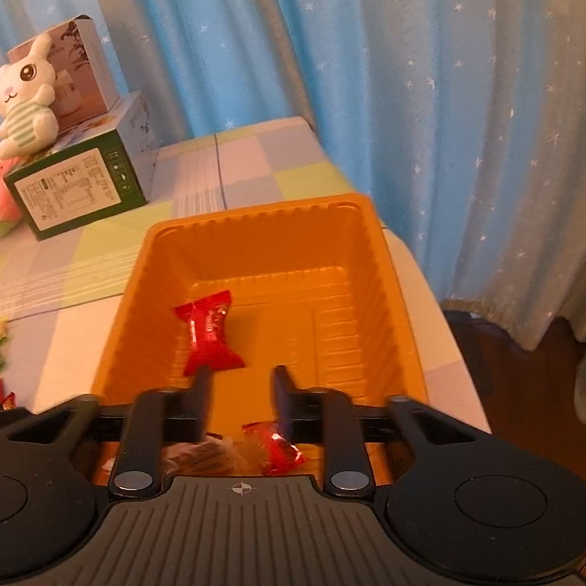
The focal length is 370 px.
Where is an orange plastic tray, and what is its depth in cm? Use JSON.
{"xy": [258, 226], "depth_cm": 34.6}
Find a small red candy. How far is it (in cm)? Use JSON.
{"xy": [275, 453], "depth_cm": 22.5}
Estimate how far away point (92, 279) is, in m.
0.432
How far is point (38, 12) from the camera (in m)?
0.570
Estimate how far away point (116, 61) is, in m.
0.613
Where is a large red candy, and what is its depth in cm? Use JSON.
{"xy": [211, 335], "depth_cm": 29.6}
